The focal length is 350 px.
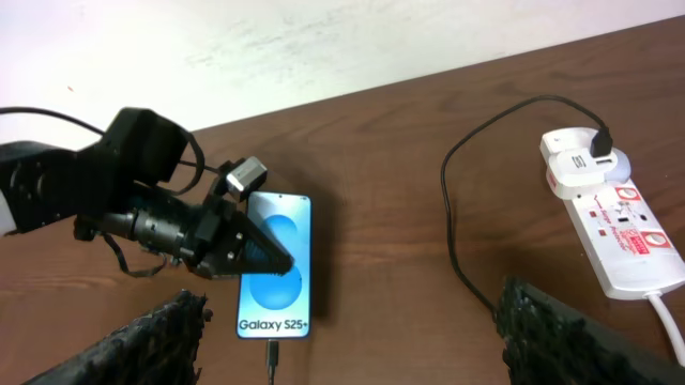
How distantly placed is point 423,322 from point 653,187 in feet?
0.97

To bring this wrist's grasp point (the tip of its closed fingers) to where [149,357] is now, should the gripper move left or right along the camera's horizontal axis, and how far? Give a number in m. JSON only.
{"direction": "left", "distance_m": 0.039}

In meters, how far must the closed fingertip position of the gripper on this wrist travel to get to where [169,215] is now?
0.29

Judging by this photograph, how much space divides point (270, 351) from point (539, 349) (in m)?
0.33

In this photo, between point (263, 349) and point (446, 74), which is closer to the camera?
point (263, 349)

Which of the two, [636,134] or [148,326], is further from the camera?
[636,134]

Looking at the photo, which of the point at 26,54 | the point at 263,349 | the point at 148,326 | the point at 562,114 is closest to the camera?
the point at 148,326

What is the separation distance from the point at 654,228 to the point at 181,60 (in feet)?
2.30

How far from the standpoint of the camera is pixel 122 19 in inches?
21.97

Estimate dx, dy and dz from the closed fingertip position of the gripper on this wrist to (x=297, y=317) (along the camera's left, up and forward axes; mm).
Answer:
(43, -96, 264)

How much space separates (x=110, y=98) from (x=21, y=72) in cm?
15.1

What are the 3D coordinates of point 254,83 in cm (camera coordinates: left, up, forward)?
(15.8, 19.9, 64.5)

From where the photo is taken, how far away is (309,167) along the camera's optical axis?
1.857ft

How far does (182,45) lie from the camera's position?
23.16 inches

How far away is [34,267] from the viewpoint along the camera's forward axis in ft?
2.12

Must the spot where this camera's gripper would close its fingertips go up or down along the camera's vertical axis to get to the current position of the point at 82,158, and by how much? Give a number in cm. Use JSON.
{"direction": "up", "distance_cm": 6.2}

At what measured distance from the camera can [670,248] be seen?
1.050 feet

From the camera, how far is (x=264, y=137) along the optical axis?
0.66 m

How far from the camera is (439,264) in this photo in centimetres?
40.0

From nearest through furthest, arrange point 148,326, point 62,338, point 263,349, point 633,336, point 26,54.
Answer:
point 148,326 → point 633,336 → point 263,349 → point 62,338 → point 26,54

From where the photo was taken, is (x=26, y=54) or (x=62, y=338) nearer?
(x=62, y=338)

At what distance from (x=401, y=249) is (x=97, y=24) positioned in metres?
0.60

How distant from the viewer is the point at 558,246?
1.218 ft

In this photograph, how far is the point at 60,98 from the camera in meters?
0.69

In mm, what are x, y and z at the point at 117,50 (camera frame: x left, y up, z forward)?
(388, 245, 601)

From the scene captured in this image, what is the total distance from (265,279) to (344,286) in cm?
10.4

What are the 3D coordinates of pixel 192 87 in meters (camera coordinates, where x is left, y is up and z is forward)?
(0.279, 0.197, 0.657)
